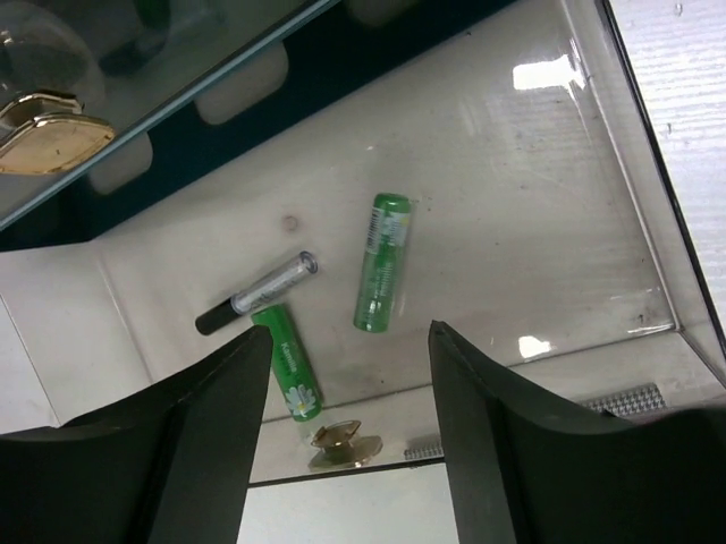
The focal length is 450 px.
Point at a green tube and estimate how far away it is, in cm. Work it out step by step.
Pixel: (290, 367)
Opposite edges: (267, 309), (312, 418)
Size in the image = √((312 - 267)² + (418 - 309)²) = 118 px
True size ≈ 7.0 cm
Depth = focal length · true size / size in the image = 450 · 7.0 / 118 = 26.7 cm
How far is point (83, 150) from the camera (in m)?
0.150
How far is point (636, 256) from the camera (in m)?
0.193
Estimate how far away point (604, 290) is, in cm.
20.0
